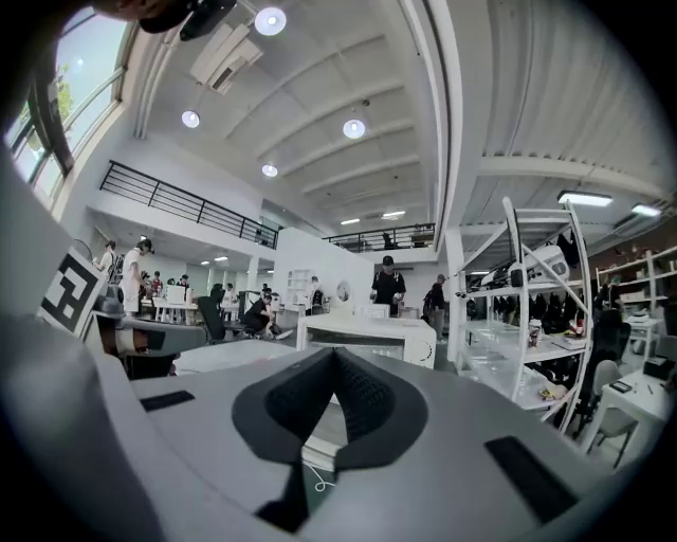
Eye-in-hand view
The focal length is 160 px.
For the log: distance between the spot at (286, 166) and the oven seen at (370, 342)?
Options: 2.12 m | 7.06 m | 1.16 m | 3.87 m
Answer: 7.06 m
Estimate how far from the lens the oven seen at (370, 342) is.
Options: 0.46 m | 0.96 m
Answer: 0.46 m
From this vantage point, how far off is the spot at (444, 215)?
Options: 2.42 m | 5.21 m
Answer: 2.42 m
What's the straight distance from the spot at (444, 215) over to the spot at (326, 241)?
Options: 3.27 m | 4.64 m | 2.31 m | 6.59 m
Answer: 3.27 m
